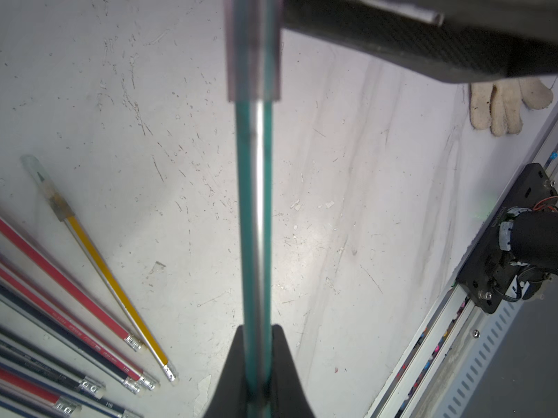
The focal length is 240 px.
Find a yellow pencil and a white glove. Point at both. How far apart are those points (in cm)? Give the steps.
Yellow pencil: pixel (59, 205), depth: about 17.3 cm
White glove: pixel (496, 98), depth: about 29.5 cm
Gap in the image plane: about 46.2 cm
Depth gap = 29.5 - 17.3 = 12.2 cm
Total distance = sqrt(gap in the image plane^2 + depth gap^2) = sqrt(46.2^2 + 12.2^2) = 47.8 cm
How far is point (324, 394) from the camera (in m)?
0.24
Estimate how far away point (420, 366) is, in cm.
28.5
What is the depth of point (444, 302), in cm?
29.5
